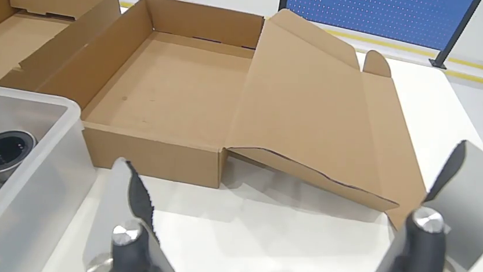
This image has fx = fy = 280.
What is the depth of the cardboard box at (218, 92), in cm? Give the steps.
Actual span ≈ 48.2 cm
Endpoints: (66, 62), (407, 131)
Span in the image = √((407 − 66)² + (131 − 62)²) = 348 px
Distance from the camera = focal length × actual span ÷ span in the image = 280 × 48.2 ÷ 348 = 38.8 cm
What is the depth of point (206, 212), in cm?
29.6
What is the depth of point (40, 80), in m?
0.346
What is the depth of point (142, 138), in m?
0.267
